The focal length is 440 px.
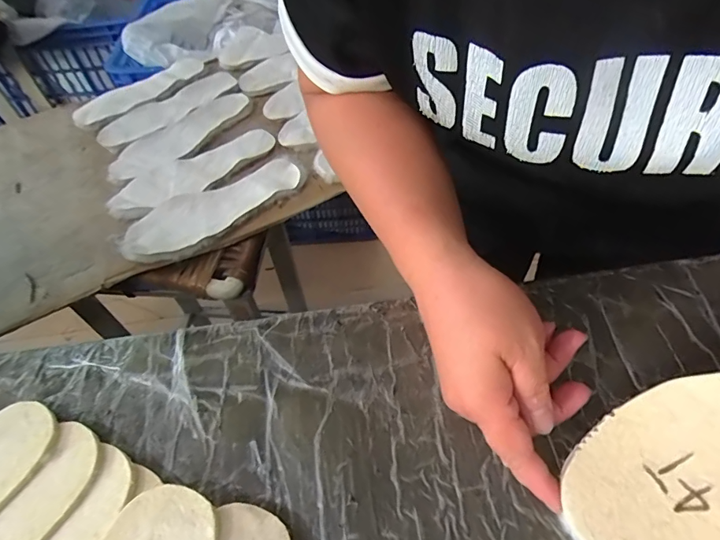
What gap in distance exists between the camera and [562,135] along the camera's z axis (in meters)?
0.26

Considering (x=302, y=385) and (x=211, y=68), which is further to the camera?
(x=211, y=68)

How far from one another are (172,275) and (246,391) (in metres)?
0.36

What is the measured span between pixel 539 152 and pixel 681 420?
0.567ft

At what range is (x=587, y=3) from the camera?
0.21 meters

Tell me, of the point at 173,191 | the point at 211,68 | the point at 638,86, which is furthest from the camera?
the point at 211,68

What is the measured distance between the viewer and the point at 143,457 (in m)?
0.28

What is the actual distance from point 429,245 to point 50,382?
279 mm

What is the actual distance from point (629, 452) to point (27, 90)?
187.5cm

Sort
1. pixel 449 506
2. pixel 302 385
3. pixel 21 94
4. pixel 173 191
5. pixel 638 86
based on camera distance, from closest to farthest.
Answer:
pixel 638 86 < pixel 449 506 < pixel 302 385 < pixel 173 191 < pixel 21 94

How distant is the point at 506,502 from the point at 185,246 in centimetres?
48.7

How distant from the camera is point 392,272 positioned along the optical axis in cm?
139.9

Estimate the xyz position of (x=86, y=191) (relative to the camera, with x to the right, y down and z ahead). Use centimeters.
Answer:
(-42.3, -12.1, 68.2)

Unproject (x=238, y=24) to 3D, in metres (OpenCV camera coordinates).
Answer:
(-0.285, -0.575, 1.035)

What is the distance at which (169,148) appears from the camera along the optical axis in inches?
28.09

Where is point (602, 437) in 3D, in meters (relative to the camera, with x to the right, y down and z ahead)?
(0.137, 0.095, 0.250)

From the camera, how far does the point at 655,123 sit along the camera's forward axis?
0.785ft

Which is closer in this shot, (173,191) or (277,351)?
(277,351)

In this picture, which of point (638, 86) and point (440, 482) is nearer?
point (638, 86)

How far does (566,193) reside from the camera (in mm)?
566

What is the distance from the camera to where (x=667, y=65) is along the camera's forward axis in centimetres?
22.0

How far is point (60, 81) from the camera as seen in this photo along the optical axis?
3.857 feet
